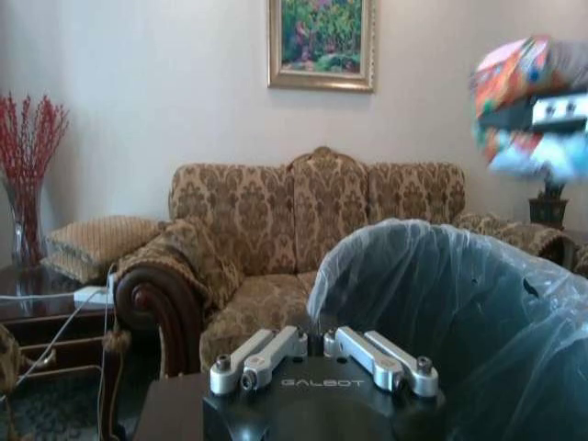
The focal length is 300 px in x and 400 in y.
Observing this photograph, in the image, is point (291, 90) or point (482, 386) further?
point (291, 90)

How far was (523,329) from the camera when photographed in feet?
0.833

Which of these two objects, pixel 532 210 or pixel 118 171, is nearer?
pixel 118 171

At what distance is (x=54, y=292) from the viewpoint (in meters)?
1.400

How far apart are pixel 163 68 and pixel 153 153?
42.8 centimetres

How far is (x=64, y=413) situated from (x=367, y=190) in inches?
77.50

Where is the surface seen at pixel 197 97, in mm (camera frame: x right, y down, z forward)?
(-676, -633, 2027)

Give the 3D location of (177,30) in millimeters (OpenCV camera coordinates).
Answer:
(-786, -949, 1969)

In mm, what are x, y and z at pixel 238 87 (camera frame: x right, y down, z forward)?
(-405, -701, 2079)

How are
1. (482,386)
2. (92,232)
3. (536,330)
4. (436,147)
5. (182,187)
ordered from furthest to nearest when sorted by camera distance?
(436,147) > (182,187) > (92,232) > (482,386) > (536,330)

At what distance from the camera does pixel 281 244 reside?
1.871 m

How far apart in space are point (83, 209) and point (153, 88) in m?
0.749

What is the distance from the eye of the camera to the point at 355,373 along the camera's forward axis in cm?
13.6

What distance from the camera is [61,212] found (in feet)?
6.279

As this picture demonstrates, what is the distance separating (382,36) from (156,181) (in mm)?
1835

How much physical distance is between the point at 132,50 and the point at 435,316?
7.273 ft

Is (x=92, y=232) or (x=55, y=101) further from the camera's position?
(x=55, y=101)

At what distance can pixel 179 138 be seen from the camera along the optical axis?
79.61 inches

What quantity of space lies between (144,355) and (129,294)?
23.3 centimetres

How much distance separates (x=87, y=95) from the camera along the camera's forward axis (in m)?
1.893

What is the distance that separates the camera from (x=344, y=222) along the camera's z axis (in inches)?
77.46

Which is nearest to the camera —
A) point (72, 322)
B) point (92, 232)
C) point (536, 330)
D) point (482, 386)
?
point (536, 330)

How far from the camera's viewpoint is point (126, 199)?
1.983 m
